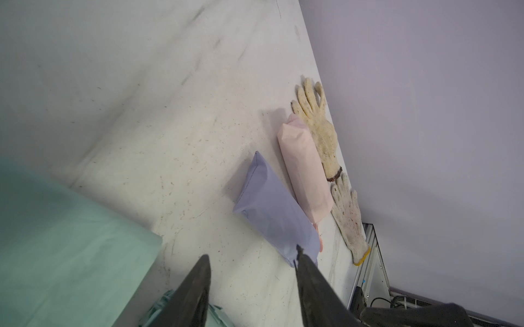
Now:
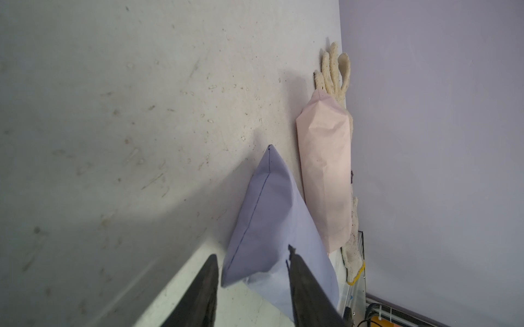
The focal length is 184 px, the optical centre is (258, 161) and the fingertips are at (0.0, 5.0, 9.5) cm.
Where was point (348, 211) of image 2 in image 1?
[323, 191]
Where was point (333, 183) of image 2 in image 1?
[305, 171]
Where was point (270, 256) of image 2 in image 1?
[252, 199]
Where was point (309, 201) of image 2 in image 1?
[295, 188]
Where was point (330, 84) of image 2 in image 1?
[306, 107]
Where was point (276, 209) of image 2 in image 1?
[259, 181]
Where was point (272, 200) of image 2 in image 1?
[257, 178]
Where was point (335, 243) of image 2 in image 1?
[317, 214]
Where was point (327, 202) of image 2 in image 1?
[304, 184]
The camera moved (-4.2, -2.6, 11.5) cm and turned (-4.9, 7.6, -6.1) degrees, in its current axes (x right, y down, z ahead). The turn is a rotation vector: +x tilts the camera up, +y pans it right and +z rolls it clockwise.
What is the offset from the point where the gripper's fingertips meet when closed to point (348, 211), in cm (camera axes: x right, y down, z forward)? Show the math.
Match in image 1: (323, 191)
Lens distortion: small
With the camera's turn undone = (323, 191) rotated by (4.9, -7.6, 6.1) degrees = (294, 179)
Shift in x = 294 - 348 = -54 px
Pixels from centre = 294 - 258 = 36 px
Depth = (focal length * move right - pixels from centre * move ahead) / shift = (184 * (-4.2) - 36 * 11.5) / (-54) = (-772.8 - 414) / (-54) = -1186.8 / (-54) = 22.0 cm
Right of the camera ≈ 10.8 cm
Down from the camera ≈ 5.7 cm
From the fingertips = (right, down, depth) - fingertips = (10.8, 5.7, 22.0) - (0.0, 5.0, 9.5) = (10.8, 0.7, 12.5) cm
Between the fingers? no
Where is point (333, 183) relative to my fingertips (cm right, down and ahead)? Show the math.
Match in image 1: (305, 171)
Lens distortion: small
With the camera's turn undone = (305, 171) rotated by (4.9, -7.6, 6.1) degrees = (279, 159)
Shift in x = 279 - 333 = -54 px
Pixels from centre = 279 - 258 = 21 px
Depth = (focal length * move right - pixels from centre * move ahead) / shift = (184 * (-4.2) - 21 * 11.5) / (-54) = (-772.8 - 241.5) / (-54) = -1014.3 / (-54) = 18.8 cm
Right of the camera = (x - centre x) * depth / focal length = (333 - 258) * 18.8 / 184 = 7.7 cm
Down from the camera = (y - centre y) * depth / focal length = (183 - 161) * 18.8 / 184 = 2.2 cm
From the fingertips = (right, down, depth) - fingertips = (7.7, 2.2, 18.8) - (0.0, 5.0, 9.5) = (7.7, -2.8, 9.3) cm
Between the fingers? no
